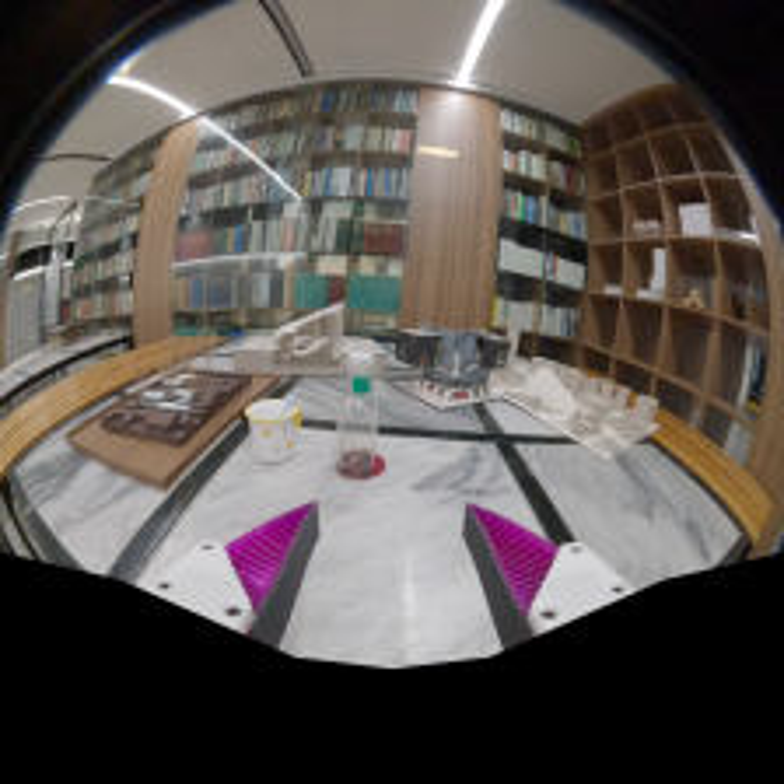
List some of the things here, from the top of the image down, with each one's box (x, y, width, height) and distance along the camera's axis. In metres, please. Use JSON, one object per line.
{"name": "wooden bookshelf", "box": [172, 80, 248, 252], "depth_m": 2.130}
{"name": "wooden bookshelf", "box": [494, 102, 126, 262], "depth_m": 2.002}
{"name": "white architectural model", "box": [234, 301, 151, 77], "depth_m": 1.064}
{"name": "clear plastic bottle", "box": [336, 354, 42, 126], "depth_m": 0.465}
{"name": "white architectural model", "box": [494, 357, 164, 101], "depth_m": 0.757}
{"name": "brown architectural model", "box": [102, 374, 150, 70], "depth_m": 0.562}
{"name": "white architectural model", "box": [396, 378, 108, 32], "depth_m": 0.956}
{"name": "white paper cup", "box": [245, 399, 56, 63], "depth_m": 0.500}

